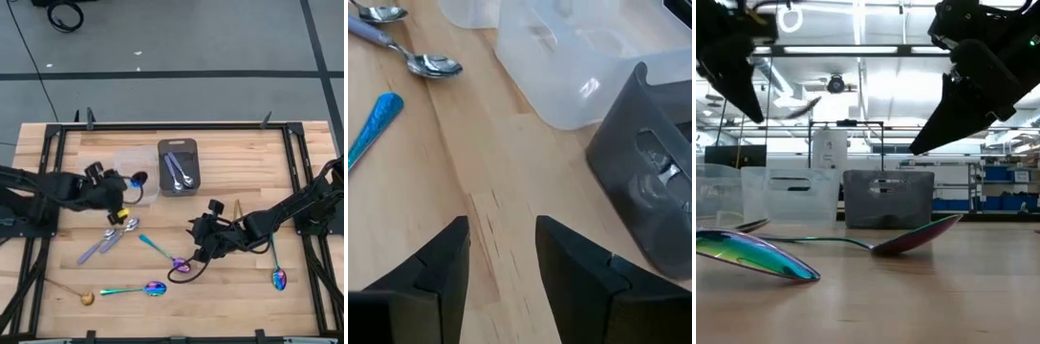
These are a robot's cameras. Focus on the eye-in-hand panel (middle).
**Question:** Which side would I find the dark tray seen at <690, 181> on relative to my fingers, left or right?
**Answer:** Should be right.

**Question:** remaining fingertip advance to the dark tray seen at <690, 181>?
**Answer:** Close to 6.3 centimeters.

